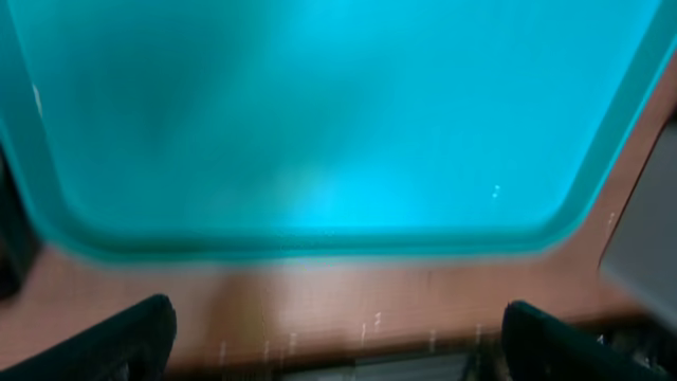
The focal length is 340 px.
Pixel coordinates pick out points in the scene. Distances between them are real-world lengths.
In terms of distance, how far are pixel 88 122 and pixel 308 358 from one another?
0.272m

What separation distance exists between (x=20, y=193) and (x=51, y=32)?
9.1cm

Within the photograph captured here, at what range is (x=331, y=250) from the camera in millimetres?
266

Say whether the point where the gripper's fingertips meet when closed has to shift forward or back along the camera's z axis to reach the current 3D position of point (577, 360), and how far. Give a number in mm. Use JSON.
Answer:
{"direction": "back", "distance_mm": 28}

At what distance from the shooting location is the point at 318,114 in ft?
0.723

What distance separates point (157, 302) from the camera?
87 millimetres

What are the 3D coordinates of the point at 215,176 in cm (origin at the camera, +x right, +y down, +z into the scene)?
(-8.2, -1.0, 22.6)

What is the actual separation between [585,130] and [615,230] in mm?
135

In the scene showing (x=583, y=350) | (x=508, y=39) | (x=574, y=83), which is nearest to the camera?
(x=583, y=350)

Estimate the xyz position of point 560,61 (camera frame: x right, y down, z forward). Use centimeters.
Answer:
(15.3, -9.0, 23.5)

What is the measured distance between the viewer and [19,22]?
0.552 feet

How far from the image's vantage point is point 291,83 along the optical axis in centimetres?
20.7

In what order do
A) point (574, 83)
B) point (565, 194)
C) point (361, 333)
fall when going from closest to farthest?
point (574, 83), point (565, 194), point (361, 333)

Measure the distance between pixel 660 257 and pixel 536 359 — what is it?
326 millimetres

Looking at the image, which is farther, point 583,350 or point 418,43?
point 418,43

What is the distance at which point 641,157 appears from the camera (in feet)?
0.971

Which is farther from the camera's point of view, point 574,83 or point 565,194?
point 565,194

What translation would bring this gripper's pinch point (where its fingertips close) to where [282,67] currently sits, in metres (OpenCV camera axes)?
(-0.032, -0.107, 0.107)

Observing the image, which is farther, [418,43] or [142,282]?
[142,282]

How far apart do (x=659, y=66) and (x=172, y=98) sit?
32.4 cm

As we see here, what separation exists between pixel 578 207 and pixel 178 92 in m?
0.321

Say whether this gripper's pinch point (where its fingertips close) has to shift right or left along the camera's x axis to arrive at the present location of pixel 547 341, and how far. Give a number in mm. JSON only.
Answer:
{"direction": "right", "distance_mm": 47}

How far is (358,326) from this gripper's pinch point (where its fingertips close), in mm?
253

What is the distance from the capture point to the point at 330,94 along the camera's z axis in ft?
0.707

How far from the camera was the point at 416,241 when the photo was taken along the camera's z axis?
284 millimetres

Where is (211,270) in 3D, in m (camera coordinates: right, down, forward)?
(-0.099, 0.061, 0.264)

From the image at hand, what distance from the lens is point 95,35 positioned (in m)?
0.177
